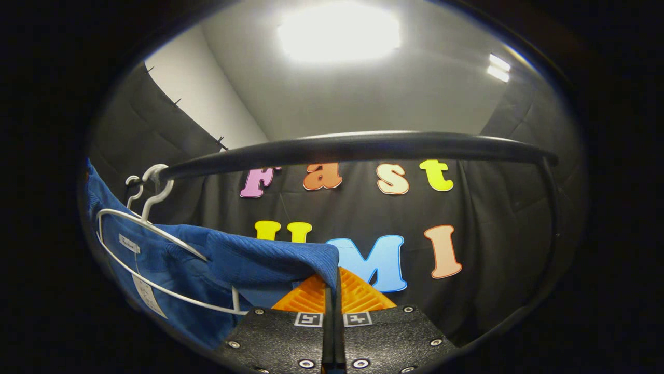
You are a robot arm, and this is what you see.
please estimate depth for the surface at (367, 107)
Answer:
Roughly 6.1 feet from the viewpoint.
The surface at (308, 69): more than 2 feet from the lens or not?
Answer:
yes
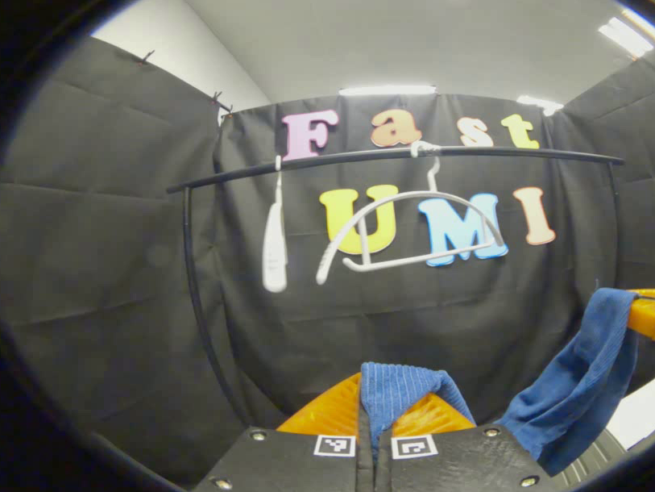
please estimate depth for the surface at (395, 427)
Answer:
Roughly 0.3 feet from the viewpoint.
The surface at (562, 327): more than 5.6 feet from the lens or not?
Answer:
no
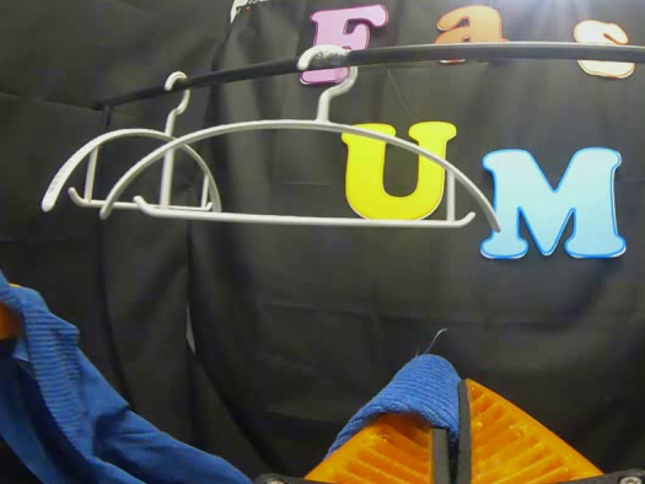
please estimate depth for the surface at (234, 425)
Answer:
Roughly 3.9 feet from the viewpoint.
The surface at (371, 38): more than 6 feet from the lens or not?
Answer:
no
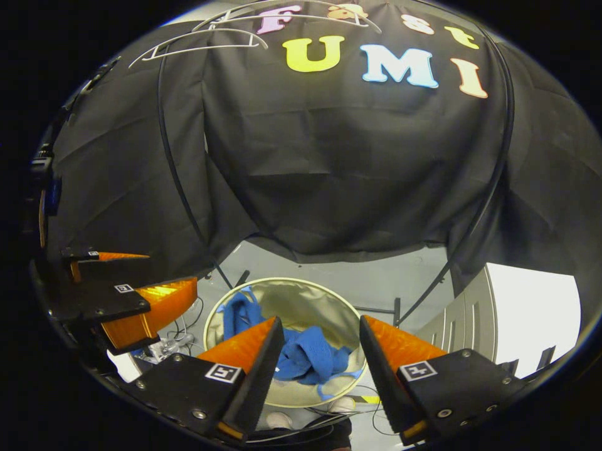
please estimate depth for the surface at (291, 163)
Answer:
Roughly 3.1 feet from the viewpoint.
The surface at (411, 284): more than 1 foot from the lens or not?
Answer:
yes
